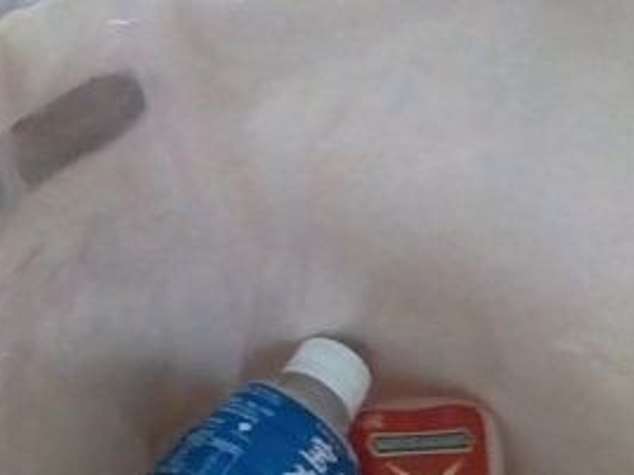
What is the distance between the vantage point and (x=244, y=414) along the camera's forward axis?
0.315 meters

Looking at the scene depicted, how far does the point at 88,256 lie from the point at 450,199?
0.312 feet

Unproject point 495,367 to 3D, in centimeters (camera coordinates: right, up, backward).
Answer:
(5.8, -4.2, -32.6)

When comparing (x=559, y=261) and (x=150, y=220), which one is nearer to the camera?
(x=150, y=220)

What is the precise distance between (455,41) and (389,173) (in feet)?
0.182

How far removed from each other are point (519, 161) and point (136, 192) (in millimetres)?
92

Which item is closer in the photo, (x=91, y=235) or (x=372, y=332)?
(x=91, y=235)

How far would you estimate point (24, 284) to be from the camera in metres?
0.204

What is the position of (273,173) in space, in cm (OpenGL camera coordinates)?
(-1.1, 1.6, -23.0)

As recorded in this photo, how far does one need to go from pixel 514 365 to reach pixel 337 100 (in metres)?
0.145

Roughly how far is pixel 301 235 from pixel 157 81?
98mm

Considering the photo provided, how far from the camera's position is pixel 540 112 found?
211 millimetres

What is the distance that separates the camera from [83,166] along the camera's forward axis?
187mm

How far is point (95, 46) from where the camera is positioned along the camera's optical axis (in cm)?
15.6

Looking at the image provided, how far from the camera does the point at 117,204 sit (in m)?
0.208

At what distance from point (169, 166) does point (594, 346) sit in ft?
0.483

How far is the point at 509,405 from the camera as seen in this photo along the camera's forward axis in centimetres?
34.1

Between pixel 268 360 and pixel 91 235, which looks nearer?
pixel 91 235

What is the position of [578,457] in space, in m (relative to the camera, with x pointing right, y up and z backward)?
(0.084, -0.072, -0.330)

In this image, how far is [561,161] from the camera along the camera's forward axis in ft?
0.749

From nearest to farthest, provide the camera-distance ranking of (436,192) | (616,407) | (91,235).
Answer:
(91,235), (436,192), (616,407)

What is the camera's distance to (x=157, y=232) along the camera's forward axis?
23.2 centimetres

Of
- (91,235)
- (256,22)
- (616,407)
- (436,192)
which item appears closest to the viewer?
(256,22)
